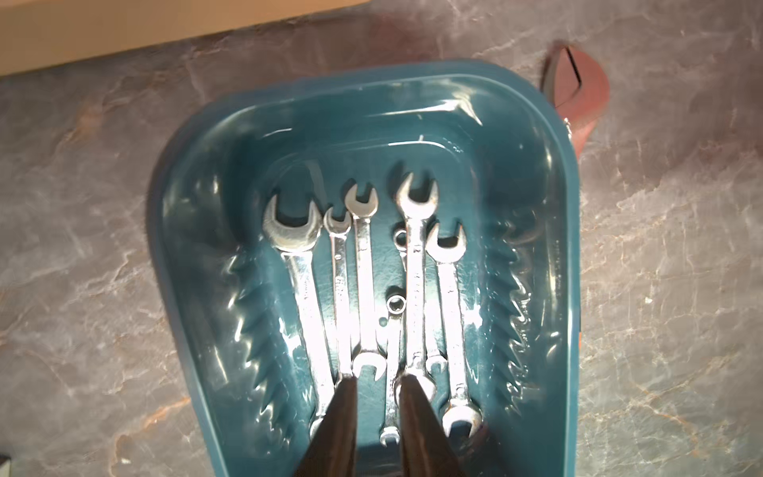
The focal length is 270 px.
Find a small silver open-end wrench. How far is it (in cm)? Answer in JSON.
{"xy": [337, 227], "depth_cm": 16.4}
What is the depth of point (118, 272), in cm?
16.4
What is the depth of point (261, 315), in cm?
15.9
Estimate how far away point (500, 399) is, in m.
0.185
